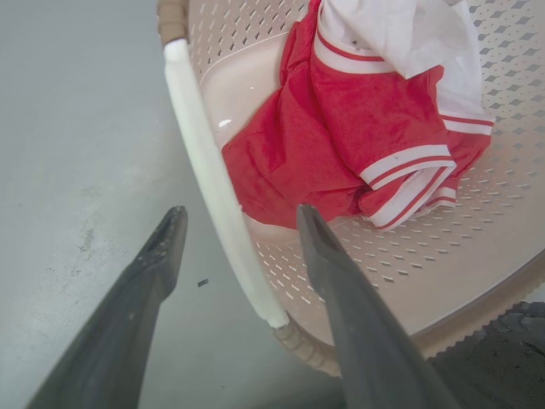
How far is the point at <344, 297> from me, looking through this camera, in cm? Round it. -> 7 centimeters
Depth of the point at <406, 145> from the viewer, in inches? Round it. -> 9 inches
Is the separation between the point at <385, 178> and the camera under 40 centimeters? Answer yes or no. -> yes
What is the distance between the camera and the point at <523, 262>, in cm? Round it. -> 20 centimeters
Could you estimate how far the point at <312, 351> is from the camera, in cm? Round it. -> 12 centimeters
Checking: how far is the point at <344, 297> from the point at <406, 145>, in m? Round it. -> 0.20 meters
